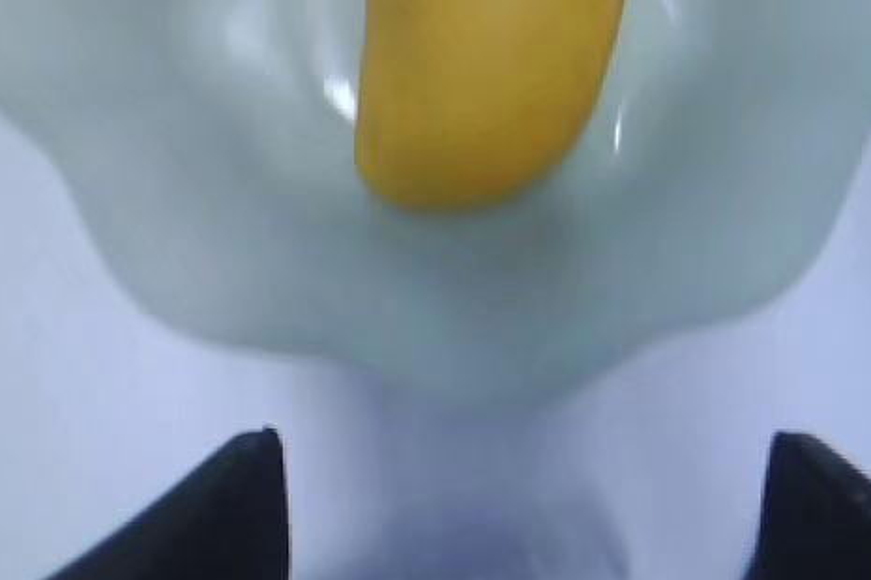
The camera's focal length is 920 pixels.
1. Measure the sideways offset of the ruffled green plate near [186, 266] from the jaws. (in meters)
left 0.085 m
2. What's the offset between my fingertips and the yellow mango near [493, 4], per axis of my own frame in meters?
left 0.005 m, up 0.052 m and forward 0.091 m
3. Question for the scene: gripper goes 0.1 m ahead in its facing direction — is the ruffled green plate near [186, 266] still beyond it?
yes
